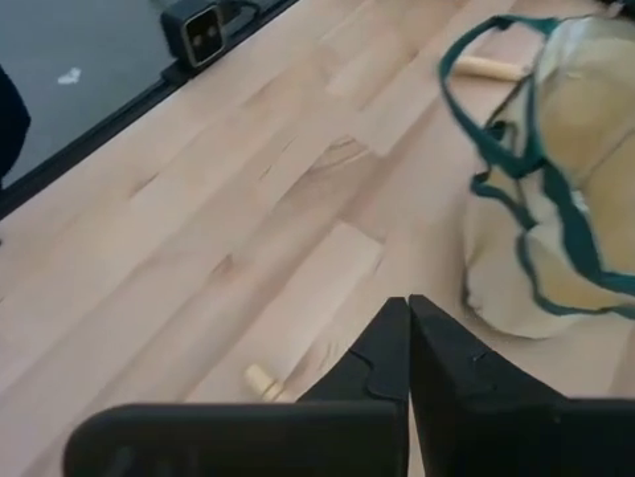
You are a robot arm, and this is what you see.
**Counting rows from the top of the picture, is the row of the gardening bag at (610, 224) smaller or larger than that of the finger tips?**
smaller

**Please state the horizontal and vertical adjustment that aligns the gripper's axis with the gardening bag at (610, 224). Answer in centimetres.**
right 17; down 4

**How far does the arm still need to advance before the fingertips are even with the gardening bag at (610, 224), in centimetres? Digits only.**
21

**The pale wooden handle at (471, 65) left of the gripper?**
no

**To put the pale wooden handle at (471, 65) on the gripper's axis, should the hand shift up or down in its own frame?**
up

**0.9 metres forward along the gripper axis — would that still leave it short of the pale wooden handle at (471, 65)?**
no

